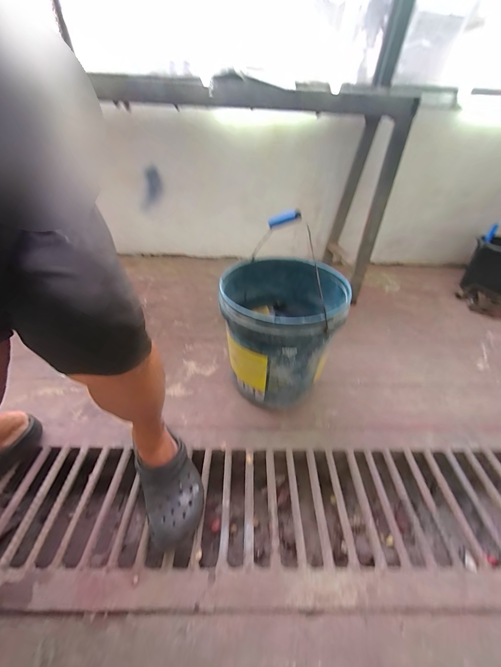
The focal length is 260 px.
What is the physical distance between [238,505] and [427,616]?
397 mm

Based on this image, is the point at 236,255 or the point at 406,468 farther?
the point at 236,255

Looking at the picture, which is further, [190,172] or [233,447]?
[190,172]

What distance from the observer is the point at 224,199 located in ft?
3.90

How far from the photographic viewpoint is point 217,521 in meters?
0.64

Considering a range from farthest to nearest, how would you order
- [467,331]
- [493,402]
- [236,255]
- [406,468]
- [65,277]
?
[236,255], [467,331], [493,402], [406,468], [65,277]

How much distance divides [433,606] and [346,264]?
108.3cm

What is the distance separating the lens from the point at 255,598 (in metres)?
0.45

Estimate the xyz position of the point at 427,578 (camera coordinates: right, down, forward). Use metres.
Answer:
(0.313, 0.436, 0.469)

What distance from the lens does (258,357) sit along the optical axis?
608 mm

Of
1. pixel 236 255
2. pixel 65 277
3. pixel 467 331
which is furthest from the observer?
pixel 236 255

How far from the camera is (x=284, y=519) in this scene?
25.10 inches

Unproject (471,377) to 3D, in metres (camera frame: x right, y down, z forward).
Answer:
(0.721, 0.145, 0.862)

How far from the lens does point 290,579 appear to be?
0.47 m

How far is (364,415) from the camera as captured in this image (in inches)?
28.09

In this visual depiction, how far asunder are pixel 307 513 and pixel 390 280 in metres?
1.24

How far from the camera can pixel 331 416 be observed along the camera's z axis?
71.8 cm

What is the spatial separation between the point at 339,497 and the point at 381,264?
1425mm

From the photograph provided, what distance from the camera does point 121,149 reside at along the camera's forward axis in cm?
120.5

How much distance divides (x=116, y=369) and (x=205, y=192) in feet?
3.83

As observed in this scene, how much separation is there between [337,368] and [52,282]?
0.80 meters

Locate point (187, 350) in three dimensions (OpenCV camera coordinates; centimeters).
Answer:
(-21.7, 5.8, 91.5)
